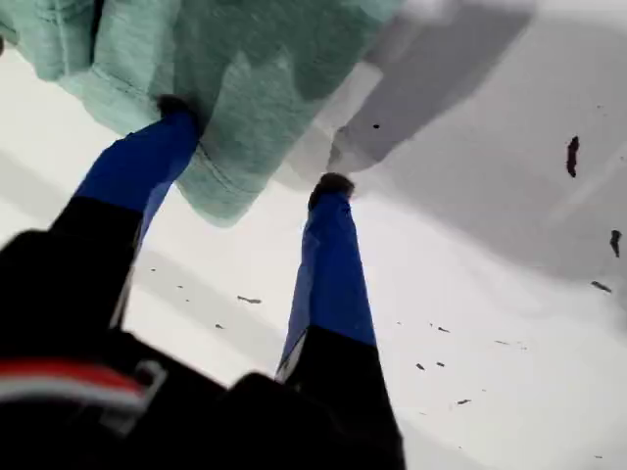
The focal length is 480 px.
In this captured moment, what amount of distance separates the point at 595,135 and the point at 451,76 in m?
0.04

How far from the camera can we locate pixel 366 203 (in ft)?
0.54

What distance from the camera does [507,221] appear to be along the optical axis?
0.483 feet

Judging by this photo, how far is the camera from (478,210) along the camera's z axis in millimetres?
149

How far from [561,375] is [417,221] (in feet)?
0.27

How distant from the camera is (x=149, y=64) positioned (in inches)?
5.78

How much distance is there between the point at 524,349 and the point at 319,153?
0.10 meters

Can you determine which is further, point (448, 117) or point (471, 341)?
point (471, 341)

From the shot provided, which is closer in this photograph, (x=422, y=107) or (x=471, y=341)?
(x=422, y=107)

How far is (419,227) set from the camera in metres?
0.16

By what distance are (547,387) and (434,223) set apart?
0.08m

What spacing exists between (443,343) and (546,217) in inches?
2.83

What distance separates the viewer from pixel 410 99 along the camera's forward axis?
13.5 cm

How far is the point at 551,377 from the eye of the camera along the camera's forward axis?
0.594 feet

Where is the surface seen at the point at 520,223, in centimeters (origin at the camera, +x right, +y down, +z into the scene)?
(6.3, -0.3, 14.6)

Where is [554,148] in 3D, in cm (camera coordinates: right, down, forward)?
(6.5, -2.3, 12.8)

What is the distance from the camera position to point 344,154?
0.507 ft

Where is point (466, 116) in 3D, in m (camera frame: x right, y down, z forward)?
(0.043, -0.033, 0.132)

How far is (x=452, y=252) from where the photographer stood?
163mm

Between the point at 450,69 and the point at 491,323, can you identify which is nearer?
the point at 450,69

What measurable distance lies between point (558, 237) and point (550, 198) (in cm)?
1.4
